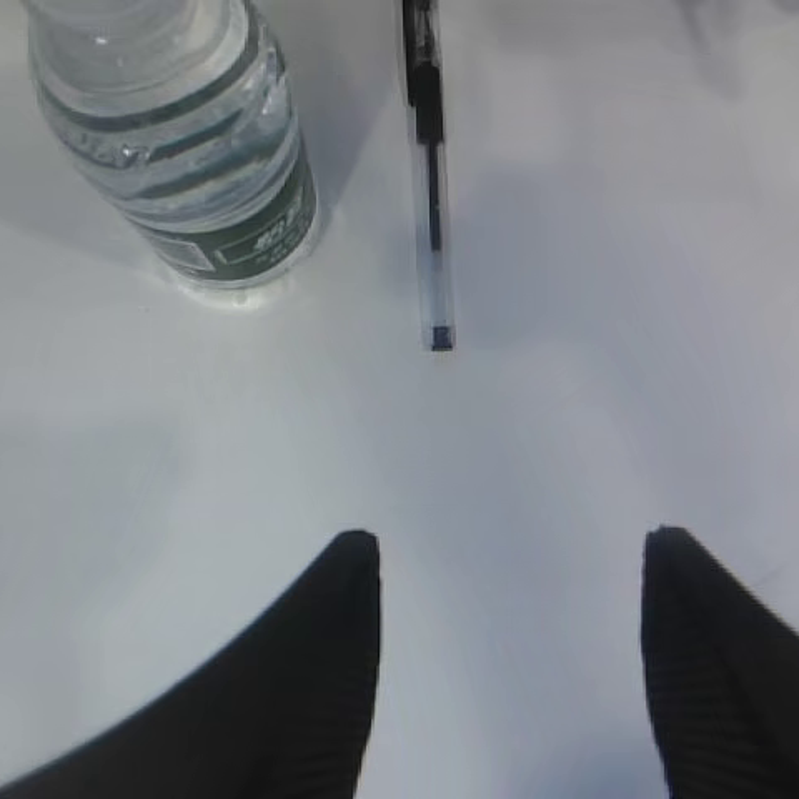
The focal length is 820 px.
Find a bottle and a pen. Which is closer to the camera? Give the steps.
Bottle: at (162, 92), depth ≈ 17.8 cm
Pen: at (428, 140), depth ≈ 32.5 cm
Compare the depths: 17.8 < 32.5
Closer to the camera: bottle
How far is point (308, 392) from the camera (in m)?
0.307
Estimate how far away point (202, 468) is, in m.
0.297
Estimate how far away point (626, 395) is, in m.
0.326
